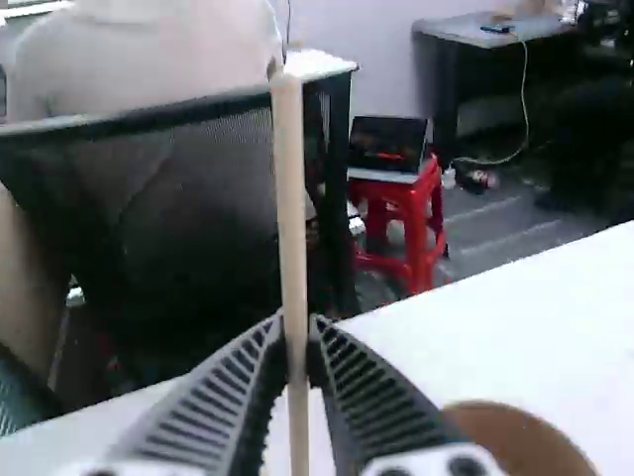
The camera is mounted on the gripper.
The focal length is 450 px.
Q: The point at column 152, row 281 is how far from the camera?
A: 0.75 meters
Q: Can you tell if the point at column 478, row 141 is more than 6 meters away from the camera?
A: no
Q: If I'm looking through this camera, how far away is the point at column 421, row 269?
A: 1.52 meters
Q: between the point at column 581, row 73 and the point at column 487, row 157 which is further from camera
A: the point at column 487, row 157
